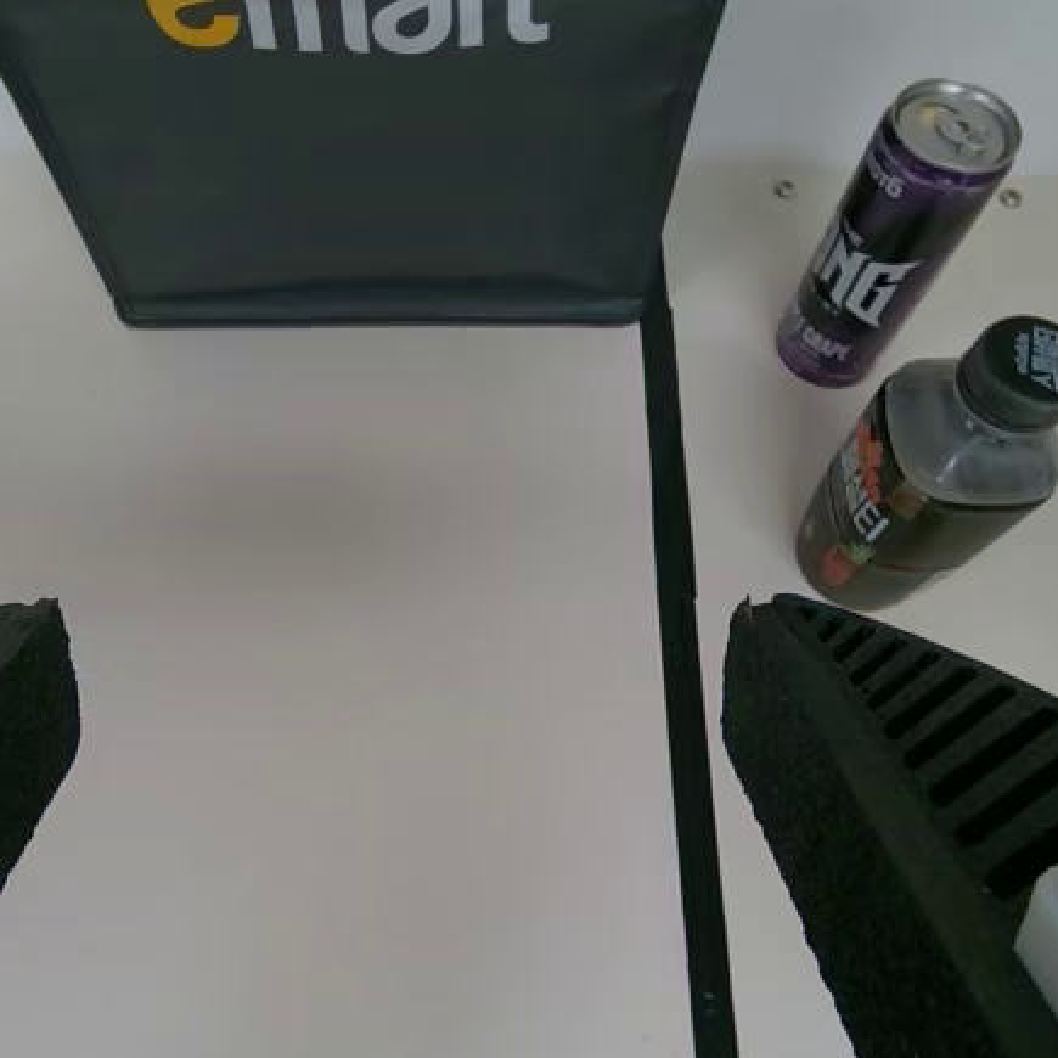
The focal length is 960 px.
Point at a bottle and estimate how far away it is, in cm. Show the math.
Position in the image: (949, 456)
Endpoints: (883, 384), (999, 535)
Size in the image = sqrt((999 - 883)^2 + (535 - 384)^2) = 190 px
Actual size ≈ 7.5 cm
Depth = focal length * actual size / size in the image = 960 * 7.5 / 190 = 37.9 cm
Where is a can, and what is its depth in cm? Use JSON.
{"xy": [944, 144], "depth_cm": 39.3}
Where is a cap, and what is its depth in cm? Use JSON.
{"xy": [1027, 370], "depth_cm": 32.9}
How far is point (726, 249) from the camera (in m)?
0.562
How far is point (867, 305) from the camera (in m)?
0.460
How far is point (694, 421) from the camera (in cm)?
51.2
